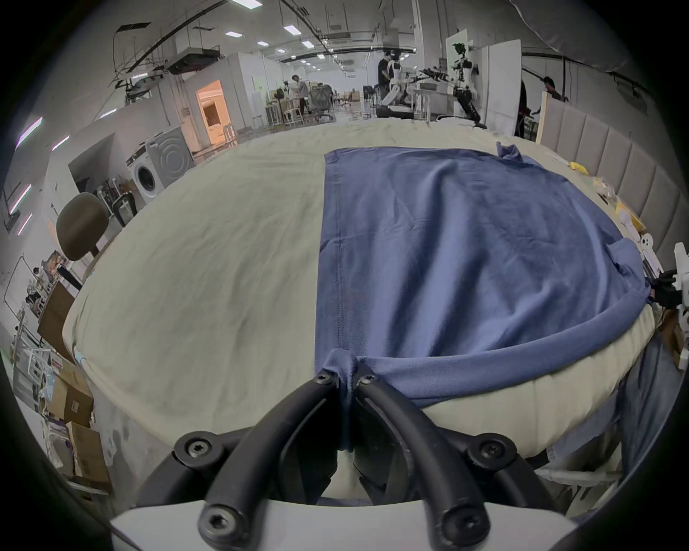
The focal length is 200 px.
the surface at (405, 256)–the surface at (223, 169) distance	60.3 cm.
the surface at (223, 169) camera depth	48.6 cm.
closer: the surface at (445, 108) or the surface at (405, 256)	The surface at (405, 256).
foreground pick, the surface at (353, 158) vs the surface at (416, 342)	The surface at (416, 342).
